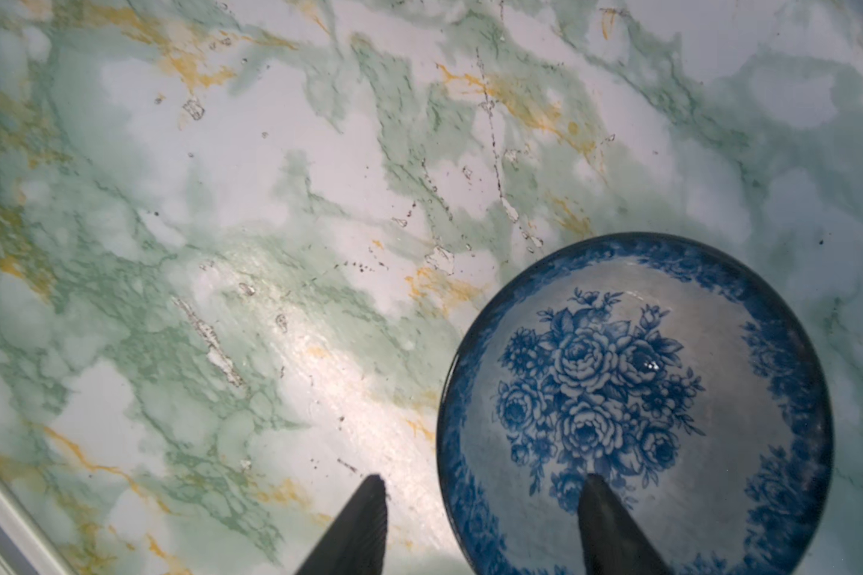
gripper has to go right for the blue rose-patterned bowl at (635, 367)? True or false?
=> true
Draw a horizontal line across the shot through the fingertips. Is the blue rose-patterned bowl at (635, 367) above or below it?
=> above
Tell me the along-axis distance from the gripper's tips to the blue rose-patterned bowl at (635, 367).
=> about 2.7 inches
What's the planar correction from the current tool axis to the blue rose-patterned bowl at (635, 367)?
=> 2.6 inches right and 0.8 inches down
